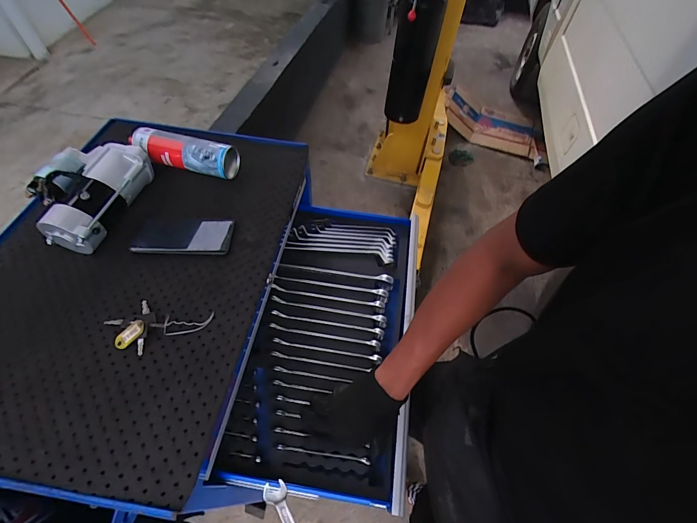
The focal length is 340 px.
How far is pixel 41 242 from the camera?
22.98 inches

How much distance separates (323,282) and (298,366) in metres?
0.19

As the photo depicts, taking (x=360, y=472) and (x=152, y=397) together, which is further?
(x=360, y=472)

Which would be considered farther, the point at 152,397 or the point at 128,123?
the point at 128,123

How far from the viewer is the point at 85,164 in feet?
1.91

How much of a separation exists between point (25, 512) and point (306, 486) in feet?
1.25

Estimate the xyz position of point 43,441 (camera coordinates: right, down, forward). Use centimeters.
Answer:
(-37.7, 22.2, 41.7)

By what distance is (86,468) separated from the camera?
403mm

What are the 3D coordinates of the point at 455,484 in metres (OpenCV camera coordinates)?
(0.137, 0.287, 0.436)

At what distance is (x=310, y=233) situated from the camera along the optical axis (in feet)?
2.73

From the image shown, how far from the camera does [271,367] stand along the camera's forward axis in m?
0.64

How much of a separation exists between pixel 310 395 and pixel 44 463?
0.36 metres

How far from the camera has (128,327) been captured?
0.49 m

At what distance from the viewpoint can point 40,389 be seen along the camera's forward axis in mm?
448

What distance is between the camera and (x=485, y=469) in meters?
0.43

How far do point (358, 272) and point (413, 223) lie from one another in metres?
0.20

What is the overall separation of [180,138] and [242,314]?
389 mm

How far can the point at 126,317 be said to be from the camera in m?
0.51

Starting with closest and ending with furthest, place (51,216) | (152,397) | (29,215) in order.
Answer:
(152,397)
(51,216)
(29,215)

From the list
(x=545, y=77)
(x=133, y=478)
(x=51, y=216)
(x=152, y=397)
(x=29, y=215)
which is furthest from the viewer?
(x=545, y=77)

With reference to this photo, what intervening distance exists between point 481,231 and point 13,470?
217.3 centimetres

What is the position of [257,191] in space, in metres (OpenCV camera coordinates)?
(-0.181, -0.138, 0.672)

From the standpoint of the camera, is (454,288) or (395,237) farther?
(395,237)
